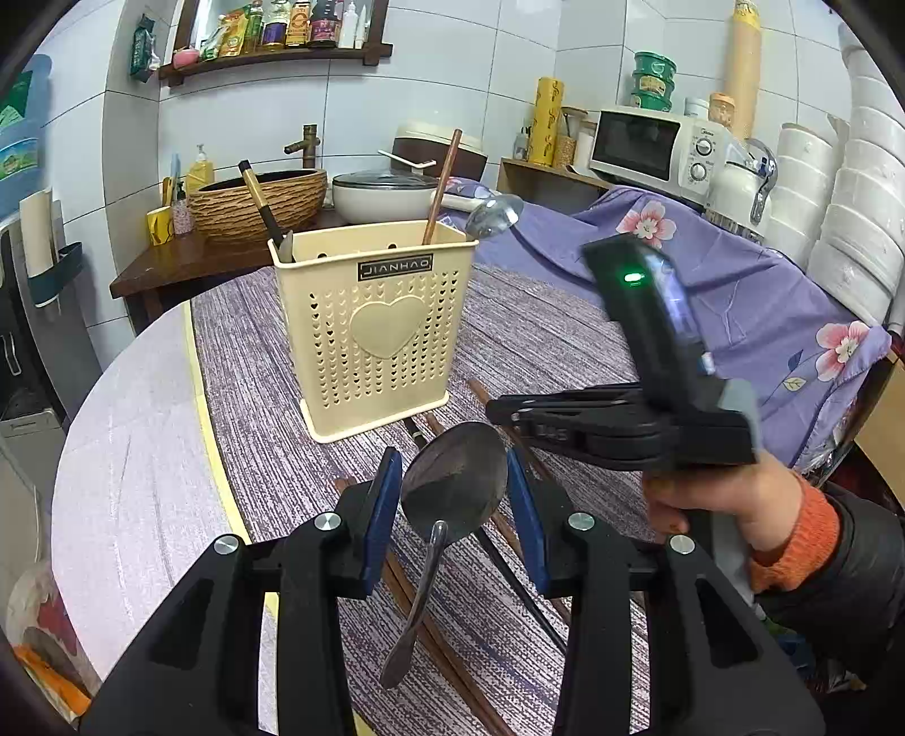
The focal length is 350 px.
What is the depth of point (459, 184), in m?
0.88
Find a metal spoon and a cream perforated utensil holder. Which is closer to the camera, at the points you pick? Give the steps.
Metal spoon: at (453, 480), depth ~ 12.1 cm
Cream perforated utensil holder: at (377, 330), depth ~ 23.6 cm
Compare the depths: 12.1 < 23.6
Closer: metal spoon
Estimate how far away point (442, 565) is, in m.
0.20
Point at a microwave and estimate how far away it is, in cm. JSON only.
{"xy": [655, 145], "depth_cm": 70.8}
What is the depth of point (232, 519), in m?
0.20
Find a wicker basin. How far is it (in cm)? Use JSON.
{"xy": [219, 215], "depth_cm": 60.0}
